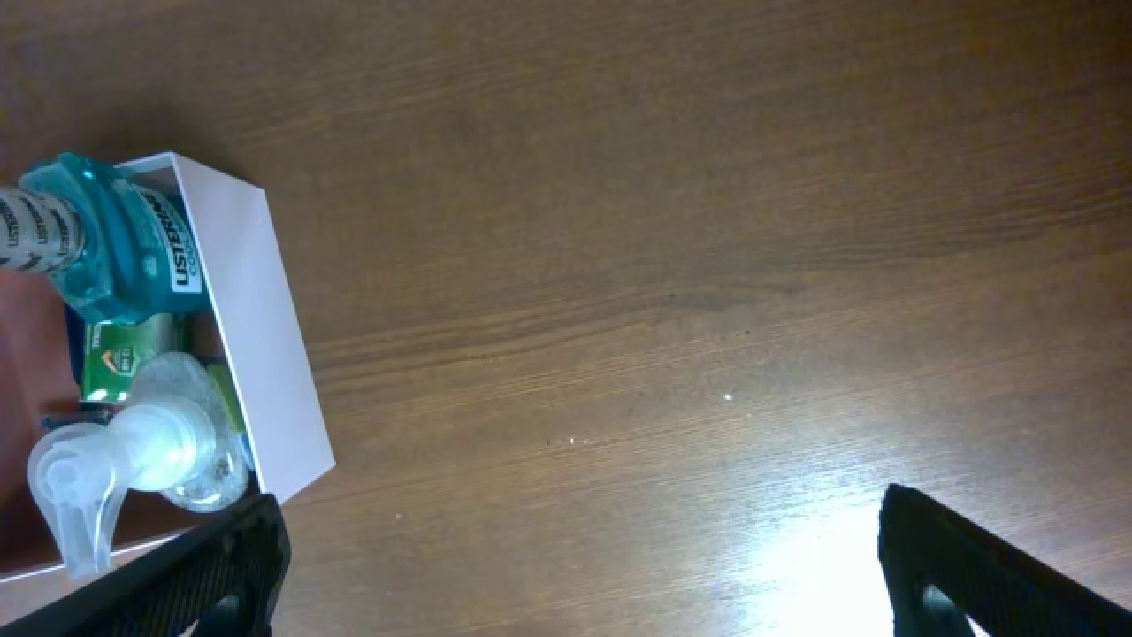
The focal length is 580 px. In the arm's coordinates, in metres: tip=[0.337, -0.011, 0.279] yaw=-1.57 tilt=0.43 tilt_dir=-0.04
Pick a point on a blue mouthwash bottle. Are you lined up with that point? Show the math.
Blue mouthwash bottle: at (96, 230)
Spot straight below the gripper: (553, 371)
Gap right in the image ≈ -0.198 m
Gap up in the image ≈ 0.071 m
Image right, in the arm's axes = (cos(yaw), sin(yaw)) = (cos(-1.57), sin(-1.57)) = (0.001, -1.000)
Image up, in the arm's axes = (-sin(yaw), cos(yaw)) = (1.000, 0.001)
Move = gap right × image right + gap up × image up = -0.198 × (0.001, -1.000) + 0.071 × (1.000, 0.001) = (0.071, 0.198) m
Goal = tip + move = (0.337, -0.011) + (0.071, 0.198) = (0.408, 0.187) m
Length of the move = √(0.071² + 0.198²) = 0.210 m
Lined up (within 0.02 m)? 0.210 ≥ 0.02, so no
